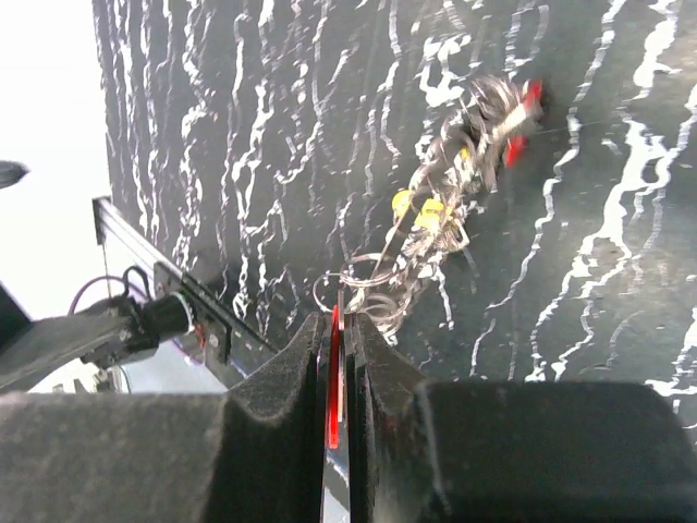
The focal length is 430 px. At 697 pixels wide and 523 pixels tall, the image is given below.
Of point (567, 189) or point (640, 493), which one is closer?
point (640, 493)

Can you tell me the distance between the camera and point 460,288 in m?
0.317

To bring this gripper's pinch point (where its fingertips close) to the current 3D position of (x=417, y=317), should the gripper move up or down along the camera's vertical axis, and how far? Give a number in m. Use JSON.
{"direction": "down", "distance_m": 0.026}

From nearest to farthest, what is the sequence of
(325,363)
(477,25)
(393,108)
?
(325,363)
(477,25)
(393,108)

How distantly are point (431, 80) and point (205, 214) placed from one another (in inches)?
13.54

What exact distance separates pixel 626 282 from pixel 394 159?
0.174 m

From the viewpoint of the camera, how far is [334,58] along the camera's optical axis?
1.107 feet

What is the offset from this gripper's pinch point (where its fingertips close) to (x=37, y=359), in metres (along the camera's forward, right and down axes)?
(0.078, -0.159, 0.033)

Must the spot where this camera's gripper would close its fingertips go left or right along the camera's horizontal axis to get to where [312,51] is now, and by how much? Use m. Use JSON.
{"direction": "left", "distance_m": 0.023}

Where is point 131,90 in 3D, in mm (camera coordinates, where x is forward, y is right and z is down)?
(578, -297, -238)

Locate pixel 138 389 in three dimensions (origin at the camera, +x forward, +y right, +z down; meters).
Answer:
(0.917, -0.454, 0.267)

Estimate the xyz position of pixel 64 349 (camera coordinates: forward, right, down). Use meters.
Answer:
(0.231, -0.155, 0.046)

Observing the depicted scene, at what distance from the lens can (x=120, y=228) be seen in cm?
73.9

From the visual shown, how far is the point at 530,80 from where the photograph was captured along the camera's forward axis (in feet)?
0.813

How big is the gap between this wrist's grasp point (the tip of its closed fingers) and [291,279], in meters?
0.304

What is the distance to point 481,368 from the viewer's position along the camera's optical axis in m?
0.322

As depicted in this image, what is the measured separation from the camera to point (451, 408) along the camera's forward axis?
0.037 meters

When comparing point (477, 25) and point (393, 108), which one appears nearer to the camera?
point (477, 25)

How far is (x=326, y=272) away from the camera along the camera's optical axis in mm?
411

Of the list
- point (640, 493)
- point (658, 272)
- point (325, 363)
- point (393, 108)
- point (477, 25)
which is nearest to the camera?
point (640, 493)

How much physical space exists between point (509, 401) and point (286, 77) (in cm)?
39.3

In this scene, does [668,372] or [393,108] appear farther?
[393,108]

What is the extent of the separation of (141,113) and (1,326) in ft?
1.358

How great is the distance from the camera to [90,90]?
0.662 m

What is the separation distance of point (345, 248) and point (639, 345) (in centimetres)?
22.9

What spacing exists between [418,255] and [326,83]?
0.160 m

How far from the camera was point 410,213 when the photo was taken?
1.072ft
